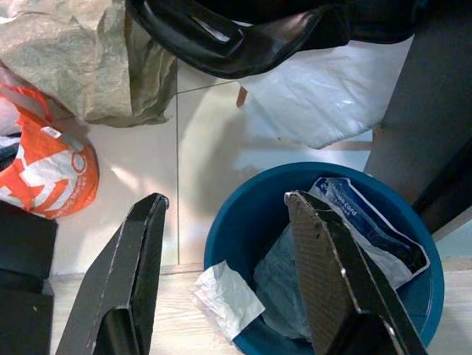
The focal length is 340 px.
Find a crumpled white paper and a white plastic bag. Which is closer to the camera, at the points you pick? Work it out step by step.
Crumpled white paper: pixel (227, 299), depth ~ 49.5 cm
White plastic bag: pixel (320, 91), depth ~ 57.4 cm
Depths: 49.5 < 57.4
Closer to the camera: crumpled white paper
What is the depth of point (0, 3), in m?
0.851
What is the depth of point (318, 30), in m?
0.428
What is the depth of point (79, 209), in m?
0.943
